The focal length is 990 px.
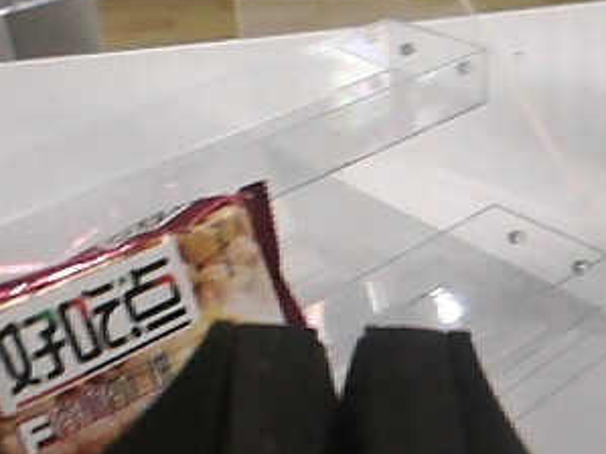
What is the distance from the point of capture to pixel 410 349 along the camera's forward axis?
0.108 m

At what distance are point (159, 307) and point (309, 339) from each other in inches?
10.57

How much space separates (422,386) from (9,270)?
11.63 inches

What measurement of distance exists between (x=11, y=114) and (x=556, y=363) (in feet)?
1.719

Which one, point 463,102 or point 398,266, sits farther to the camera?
point 398,266

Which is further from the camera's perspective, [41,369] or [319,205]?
[319,205]

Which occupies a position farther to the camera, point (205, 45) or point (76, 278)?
point (205, 45)

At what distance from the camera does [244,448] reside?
9.1cm

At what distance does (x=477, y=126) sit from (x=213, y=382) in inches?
25.26

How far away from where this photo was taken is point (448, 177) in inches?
26.02

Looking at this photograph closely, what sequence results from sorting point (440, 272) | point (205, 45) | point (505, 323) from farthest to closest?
point (205, 45) > point (440, 272) > point (505, 323)

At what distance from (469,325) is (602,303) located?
72mm

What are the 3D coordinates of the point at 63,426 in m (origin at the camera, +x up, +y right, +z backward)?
(-0.070, -0.084, -0.358)

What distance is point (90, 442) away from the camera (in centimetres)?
36.3

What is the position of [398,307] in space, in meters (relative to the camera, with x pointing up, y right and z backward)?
(-0.043, 0.052, -0.540)

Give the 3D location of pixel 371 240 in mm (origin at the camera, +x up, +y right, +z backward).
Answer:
(-8, 42, -604)

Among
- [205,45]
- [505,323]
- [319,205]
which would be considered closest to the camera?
[505,323]

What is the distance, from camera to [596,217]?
0.599 metres

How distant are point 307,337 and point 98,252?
271 mm

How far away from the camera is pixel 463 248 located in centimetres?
58.2

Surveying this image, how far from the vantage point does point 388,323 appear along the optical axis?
528mm

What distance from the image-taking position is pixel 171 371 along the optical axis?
1.246 feet

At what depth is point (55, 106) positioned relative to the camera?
83.5cm
